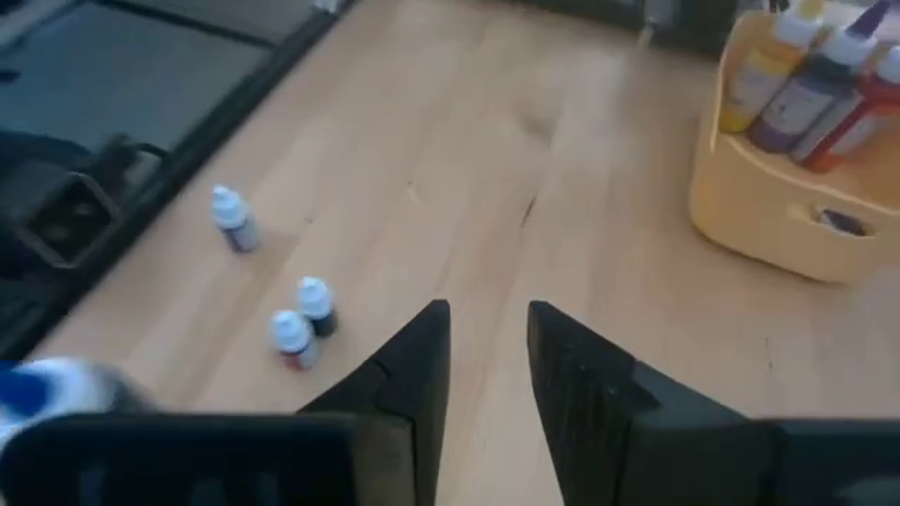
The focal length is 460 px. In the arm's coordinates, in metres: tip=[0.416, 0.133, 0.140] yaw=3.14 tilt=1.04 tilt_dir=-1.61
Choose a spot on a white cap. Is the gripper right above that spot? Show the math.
White cap: pixel (314, 293)
Going straight down, the gripper lands at: (451, 470)
Gap right in the picture ≈ -0.068 m
Gap up in the picture ≈ 0.068 m
Picture right, in the arm's axes = (cos(yaw), sin(yaw)) = (cos(3.14), sin(3.14)) = (-1.000, 0.002)
Picture up, in the arm's axes = (-sin(yaw), cos(yaw)) = (-0.002, -1.000)
Move = gap right * picture right + gap up * picture up = -0.068 * (-1.000, 0.002) + 0.068 * (-0.002, -1.000) = (0.068, -0.068) m
Target = tip + move = (0.416, 0.133) + (0.068, -0.068) = (0.484, 0.065) m
Distance to move = sqrt(0.068^2 + (-0.068)^2) = 0.096 m
Lined up (within 0.02 m)? 0.096 >= 0.02, so no
